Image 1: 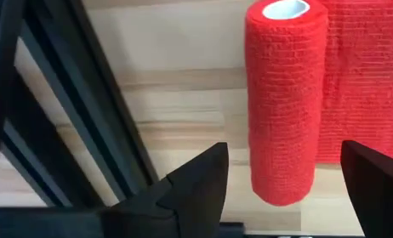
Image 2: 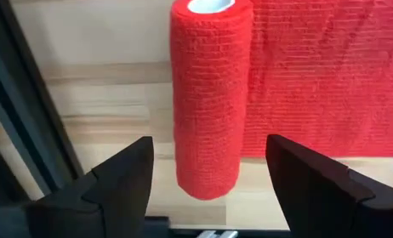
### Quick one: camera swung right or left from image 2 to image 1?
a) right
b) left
b) left

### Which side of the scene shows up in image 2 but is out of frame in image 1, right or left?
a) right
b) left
a) right

